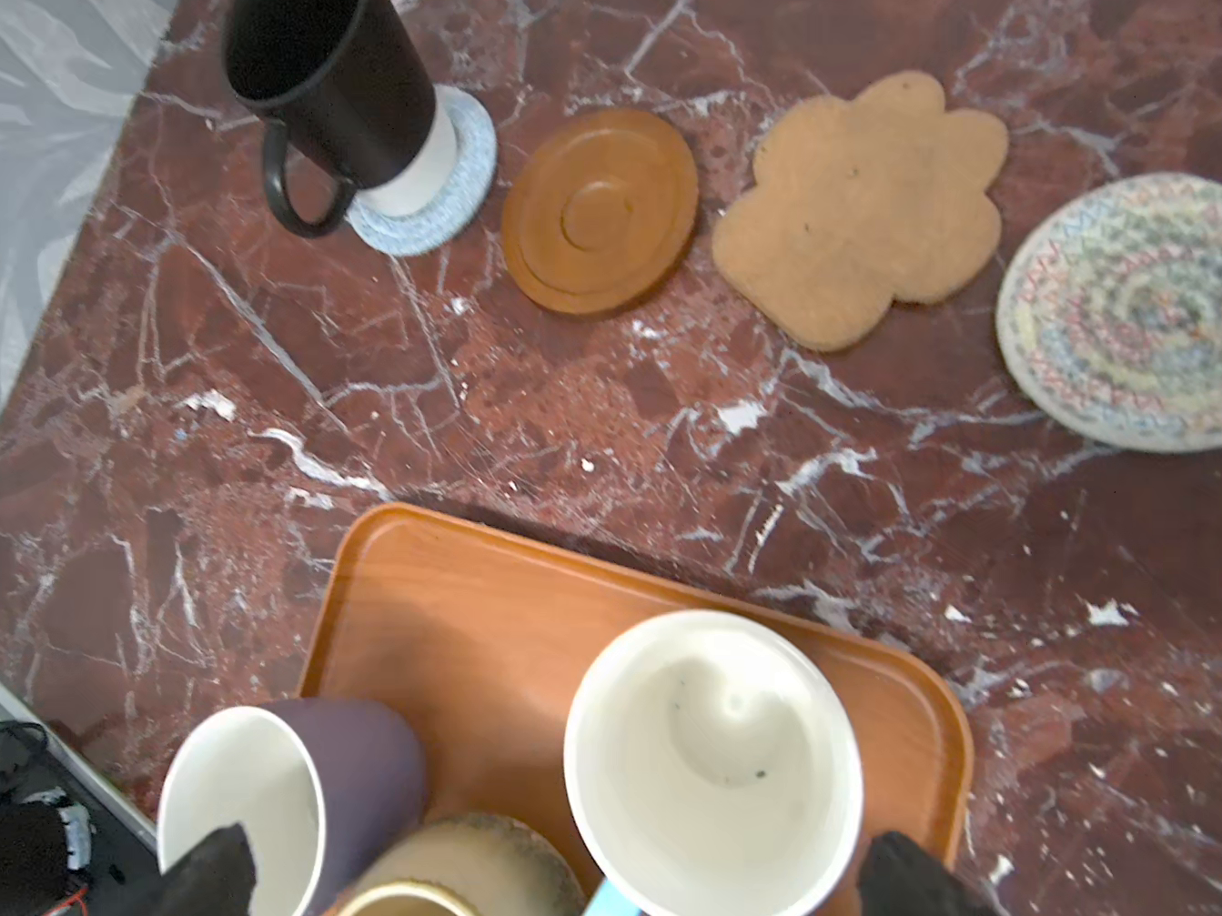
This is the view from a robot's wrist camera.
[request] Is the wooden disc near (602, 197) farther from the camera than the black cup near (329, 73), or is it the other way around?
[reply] The wooden disc
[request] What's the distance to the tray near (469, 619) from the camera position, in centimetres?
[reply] 32.5 centimetres
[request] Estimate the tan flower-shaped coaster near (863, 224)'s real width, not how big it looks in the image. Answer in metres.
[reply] 0.116 metres
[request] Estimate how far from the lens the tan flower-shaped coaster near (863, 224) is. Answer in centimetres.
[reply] 28.5 centimetres
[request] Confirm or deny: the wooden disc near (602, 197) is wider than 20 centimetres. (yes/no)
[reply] No
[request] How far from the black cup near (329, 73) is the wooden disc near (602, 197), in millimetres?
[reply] 143 millimetres
